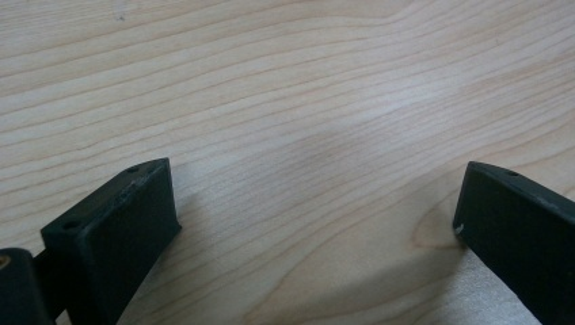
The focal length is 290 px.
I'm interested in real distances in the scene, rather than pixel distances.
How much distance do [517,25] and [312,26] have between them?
0.317 feet

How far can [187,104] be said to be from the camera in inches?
4.58

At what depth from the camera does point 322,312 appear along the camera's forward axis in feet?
0.287

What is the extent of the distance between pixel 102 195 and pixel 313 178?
0.064 meters

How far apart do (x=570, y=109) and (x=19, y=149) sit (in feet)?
0.708

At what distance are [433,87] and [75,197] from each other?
143 millimetres

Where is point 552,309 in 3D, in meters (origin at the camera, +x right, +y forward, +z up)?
(0.056, 0.061, -0.031)

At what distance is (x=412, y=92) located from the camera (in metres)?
0.121

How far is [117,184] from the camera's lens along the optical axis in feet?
0.227

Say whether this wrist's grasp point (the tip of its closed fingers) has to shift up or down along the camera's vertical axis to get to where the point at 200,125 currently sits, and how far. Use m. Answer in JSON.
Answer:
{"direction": "up", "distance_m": 0.021}

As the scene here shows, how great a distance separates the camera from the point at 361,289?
90mm

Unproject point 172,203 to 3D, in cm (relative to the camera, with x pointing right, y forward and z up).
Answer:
(-3.2, 8.3, -1.2)

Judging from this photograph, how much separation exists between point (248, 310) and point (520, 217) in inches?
2.94

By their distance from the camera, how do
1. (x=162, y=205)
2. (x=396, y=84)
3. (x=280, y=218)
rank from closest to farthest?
(x=162, y=205) → (x=280, y=218) → (x=396, y=84)

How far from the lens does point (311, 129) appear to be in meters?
0.113

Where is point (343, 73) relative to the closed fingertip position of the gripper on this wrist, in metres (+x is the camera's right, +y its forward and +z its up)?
(0.014, 0.012, 0.044)

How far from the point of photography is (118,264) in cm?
6.3

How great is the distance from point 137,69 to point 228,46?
0.040m

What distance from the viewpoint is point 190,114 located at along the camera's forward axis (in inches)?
4.51

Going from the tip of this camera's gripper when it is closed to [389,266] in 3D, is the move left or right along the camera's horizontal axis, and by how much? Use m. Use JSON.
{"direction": "right", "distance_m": 0.022}

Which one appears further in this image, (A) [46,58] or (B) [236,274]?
(A) [46,58]

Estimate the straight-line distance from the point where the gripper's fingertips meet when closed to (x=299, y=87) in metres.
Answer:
0.039

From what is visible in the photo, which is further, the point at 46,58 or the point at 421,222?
the point at 46,58

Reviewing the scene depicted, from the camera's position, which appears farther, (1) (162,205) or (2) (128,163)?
(2) (128,163)

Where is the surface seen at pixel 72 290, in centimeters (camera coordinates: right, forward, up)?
(-4.2, 5.7, -2.5)

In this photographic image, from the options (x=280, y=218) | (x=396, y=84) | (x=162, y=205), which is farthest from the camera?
(x=396, y=84)

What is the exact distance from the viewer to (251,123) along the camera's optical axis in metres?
0.113
